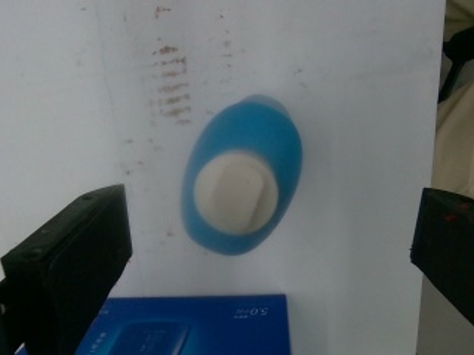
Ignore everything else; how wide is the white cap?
32 millimetres
